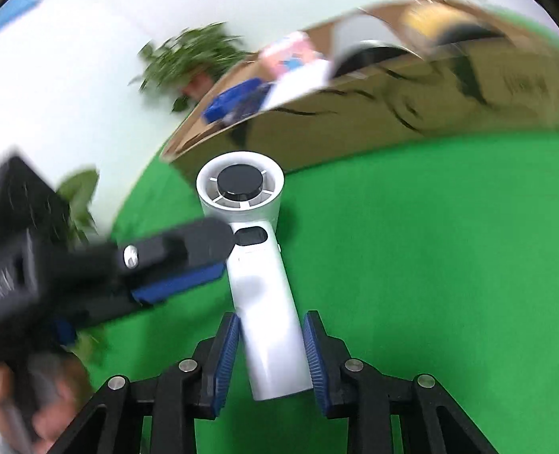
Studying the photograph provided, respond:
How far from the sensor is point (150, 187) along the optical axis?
60.8 centimetres

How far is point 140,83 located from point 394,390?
1158 mm

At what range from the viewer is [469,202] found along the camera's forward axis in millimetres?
123

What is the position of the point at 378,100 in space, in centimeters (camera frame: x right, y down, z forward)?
(7.0, -9.2, 14.9)

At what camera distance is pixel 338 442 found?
90mm

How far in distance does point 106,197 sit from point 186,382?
887 millimetres

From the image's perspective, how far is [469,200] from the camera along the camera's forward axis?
124 millimetres

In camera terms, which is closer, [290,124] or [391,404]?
[391,404]

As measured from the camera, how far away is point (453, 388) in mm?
75

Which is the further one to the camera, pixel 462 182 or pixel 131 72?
pixel 131 72

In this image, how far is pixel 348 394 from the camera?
0.064 m

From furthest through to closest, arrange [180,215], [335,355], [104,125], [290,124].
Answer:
1. [104,125]
2. [180,215]
3. [290,124]
4. [335,355]

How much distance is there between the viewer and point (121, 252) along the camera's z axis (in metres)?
0.090

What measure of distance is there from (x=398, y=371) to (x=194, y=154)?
24.3 cm

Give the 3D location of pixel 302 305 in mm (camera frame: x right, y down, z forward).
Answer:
(15, 49, 148)

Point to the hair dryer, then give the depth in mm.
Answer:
(266,329), 111 mm

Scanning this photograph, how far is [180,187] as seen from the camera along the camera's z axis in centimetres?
45.1

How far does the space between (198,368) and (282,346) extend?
0.046 metres

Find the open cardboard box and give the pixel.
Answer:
[390,109]
